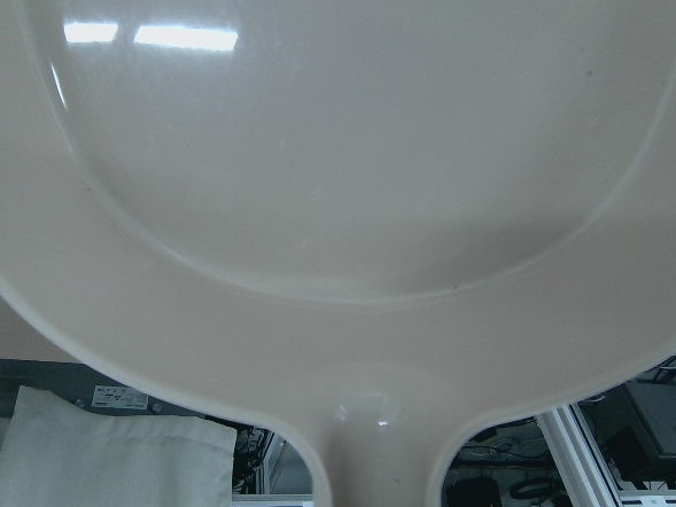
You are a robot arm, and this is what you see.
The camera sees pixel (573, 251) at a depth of 17.4 cm.
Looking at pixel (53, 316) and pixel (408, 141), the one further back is pixel (408, 141).
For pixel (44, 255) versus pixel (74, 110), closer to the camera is pixel (44, 255).
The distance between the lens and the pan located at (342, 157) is 18.0 cm.
